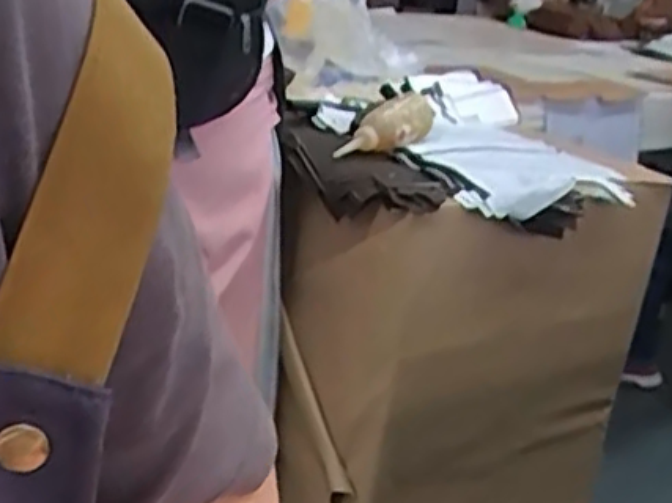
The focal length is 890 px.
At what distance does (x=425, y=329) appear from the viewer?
1.041 m

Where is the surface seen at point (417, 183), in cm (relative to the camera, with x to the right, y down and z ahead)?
(9.5, -7.9, 103.0)

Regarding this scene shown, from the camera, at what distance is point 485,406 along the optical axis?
47.31 inches

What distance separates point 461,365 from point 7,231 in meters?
1.060

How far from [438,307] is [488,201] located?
0.451ft

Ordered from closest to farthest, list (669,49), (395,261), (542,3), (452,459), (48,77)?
(48,77) → (395,261) → (452,459) → (669,49) → (542,3)

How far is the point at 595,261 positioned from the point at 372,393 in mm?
346

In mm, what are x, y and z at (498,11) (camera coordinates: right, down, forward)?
(503, -745, 2764)

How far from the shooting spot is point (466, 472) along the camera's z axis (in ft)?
3.931

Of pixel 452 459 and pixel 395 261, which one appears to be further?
pixel 452 459

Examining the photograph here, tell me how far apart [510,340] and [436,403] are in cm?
13.6

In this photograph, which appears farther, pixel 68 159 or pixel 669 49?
pixel 669 49

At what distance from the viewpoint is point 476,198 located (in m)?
0.996

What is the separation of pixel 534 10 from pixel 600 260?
166.7 cm

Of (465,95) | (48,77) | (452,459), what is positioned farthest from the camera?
(465,95)

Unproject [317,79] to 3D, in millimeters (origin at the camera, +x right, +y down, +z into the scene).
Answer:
(-30, -276, 1422)

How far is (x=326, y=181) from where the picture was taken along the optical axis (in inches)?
41.32

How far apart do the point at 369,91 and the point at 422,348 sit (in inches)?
19.10

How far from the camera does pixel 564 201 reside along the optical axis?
1040 mm

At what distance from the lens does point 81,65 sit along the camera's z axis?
0.741 ft

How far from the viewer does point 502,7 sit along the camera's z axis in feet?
9.044

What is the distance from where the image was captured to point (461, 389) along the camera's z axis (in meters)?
1.216

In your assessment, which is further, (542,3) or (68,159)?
(542,3)
